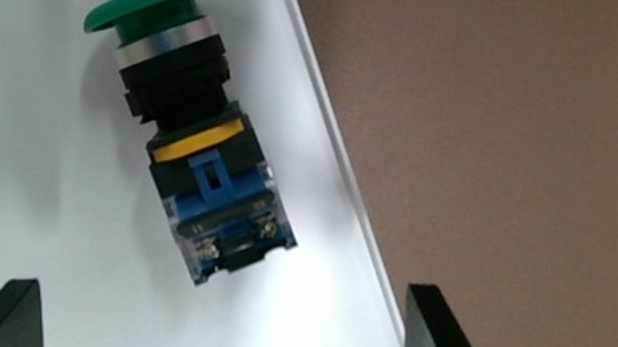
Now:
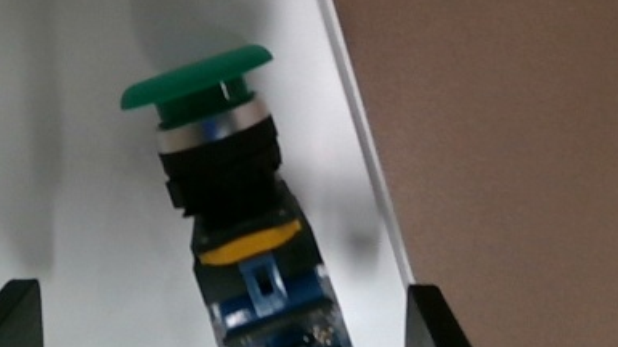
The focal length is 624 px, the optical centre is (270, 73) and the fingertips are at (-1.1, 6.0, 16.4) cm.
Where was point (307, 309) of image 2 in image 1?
[251, 200]
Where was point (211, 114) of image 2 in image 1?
[162, 30]
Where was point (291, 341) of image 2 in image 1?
[240, 233]
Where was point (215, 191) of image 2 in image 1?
[168, 99]
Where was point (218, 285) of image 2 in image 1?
[172, 180]
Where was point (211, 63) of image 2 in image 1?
out of view
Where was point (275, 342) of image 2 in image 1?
[225, 233]
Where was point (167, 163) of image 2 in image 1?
[126, 76]
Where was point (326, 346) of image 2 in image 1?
[271, 237]
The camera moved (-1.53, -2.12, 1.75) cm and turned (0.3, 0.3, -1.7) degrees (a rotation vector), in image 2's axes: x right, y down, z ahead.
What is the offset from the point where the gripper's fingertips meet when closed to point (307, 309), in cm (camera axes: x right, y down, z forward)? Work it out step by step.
Same point in image 1: (251, 200)
Lens distortion: small
Corrected for the turn = (251, 200) rotated by (-0.3, -0.3, 1.7) degrees = (244, 203)
Disparity in y = 203 - 309 = -106 px
Pixels from centre = 203 - 73 = 130 px
Depth = (focal length × move down - pixels from centre × move ahead) / disparity = (624 × (-2.12) - 130 × 1.75) / (-106) = (-1322.88 - 227.5) / (-106) = -1550.38 / (-106) = 14.6 cm
Right of the camera = (x - centre x) × depth / focal length = (307 - 270) × 14.6 / 624 = 0.9 cm
Down from the camera = (y - centre y) × depth / focal length = (309 - 73) × 14.6 / 624 = 5.5 cm
Offset = (right, down, depth) - fingertips = (0.9, 5.5, 14.6) - (-1.1, 6.0, 16.4) = (2.0, -0.5, -1.8) cm
Between the fingers? yes
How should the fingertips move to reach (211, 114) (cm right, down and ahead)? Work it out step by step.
Same point in image 1: (162, 30)
Lens distortion: small
Corrected for the turn = (162, 30) rotated by (-0.3, -0.3, 1.7) degrees = (160, 30)
Disparity in y = 30 - 114 = -84 px
Pixels from centre = 30 - 73 = -43 px
Depth = (focal length × move down - pixels from centre × move ahead) / disparity = (624 × (-2.12) - (-43) × 1.75) / (-84) = (-1322.88 - (-75.25)) / (-84) = -1247.63 / (-84) = 14.9 cm
Right of the camera = (x - centre x) × depth / focal length = (211 - 270) × 14.9 / 624 = -1.4 cm
Down from the camera = (y - centre y) × depth / focal length = (114 - 73) × 14.9 / 624 = 1.0 cm
Offset = (right, down, depth) - fingertips = (-1.4, 1.0, 14.9) - (-1.1, 6.0, 16.4) = (-0.3, -5.0, -1.5) cm
Between the fingers? no
